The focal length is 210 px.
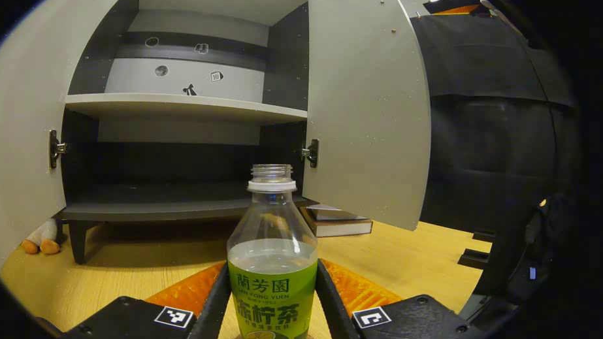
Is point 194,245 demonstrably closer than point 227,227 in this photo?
Yes

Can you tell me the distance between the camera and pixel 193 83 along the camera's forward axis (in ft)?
1.624

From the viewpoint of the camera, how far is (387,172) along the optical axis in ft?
0.936

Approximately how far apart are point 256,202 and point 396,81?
0.270 metres

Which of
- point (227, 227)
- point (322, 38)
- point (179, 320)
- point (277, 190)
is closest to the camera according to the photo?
point (179, 320)

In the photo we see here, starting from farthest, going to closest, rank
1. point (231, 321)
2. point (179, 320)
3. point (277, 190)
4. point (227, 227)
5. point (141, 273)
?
point (227, 227), point (141, 273), point (231, 321), point (277, 190), point (179, 320)

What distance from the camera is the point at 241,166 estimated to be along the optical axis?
0.611 metres

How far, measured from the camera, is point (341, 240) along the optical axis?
47.4cm

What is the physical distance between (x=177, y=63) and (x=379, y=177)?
1.973ft

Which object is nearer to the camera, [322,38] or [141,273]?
[141,273]

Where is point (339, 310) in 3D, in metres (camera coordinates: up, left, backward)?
(-0.075, -0.020, -0.077)

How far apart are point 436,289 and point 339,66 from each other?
0.493m

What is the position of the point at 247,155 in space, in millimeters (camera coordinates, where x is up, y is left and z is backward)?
(49, 159, -616)

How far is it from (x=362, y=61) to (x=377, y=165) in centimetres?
19.7

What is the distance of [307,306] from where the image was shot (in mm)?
108

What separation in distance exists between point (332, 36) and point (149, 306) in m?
0.493

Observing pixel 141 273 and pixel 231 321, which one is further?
pixel 141 273

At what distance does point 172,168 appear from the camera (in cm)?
49.0

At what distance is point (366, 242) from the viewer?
465mm

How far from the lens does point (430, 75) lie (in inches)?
33.43

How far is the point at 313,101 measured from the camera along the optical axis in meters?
0.401

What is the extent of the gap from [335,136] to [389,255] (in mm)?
307

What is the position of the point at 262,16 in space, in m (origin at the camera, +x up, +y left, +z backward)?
(0.572, 0.110, -0.508)
